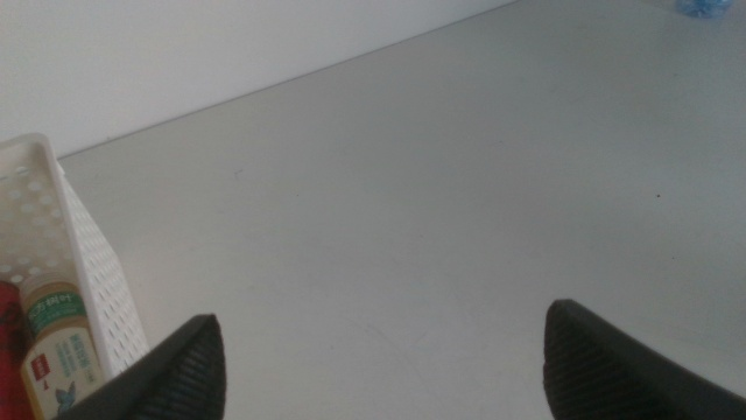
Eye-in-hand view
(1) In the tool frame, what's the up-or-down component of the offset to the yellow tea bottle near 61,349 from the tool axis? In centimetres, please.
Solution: Viewed through the wrist-mounted camera, the yellow tea bottle near 61,349 is displaced vertically from the gripper's boresight by 15 cm down.
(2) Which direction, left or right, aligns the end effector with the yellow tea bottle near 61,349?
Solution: Aligning the TCP with the yellow tea bottle near 61,349 requires a shift to the left.
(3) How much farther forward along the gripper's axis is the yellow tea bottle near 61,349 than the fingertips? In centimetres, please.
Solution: The forward offset of the yellow tea bottle near 61,349 from the gripper's fingertips along the gripper's axis is 21 cm.
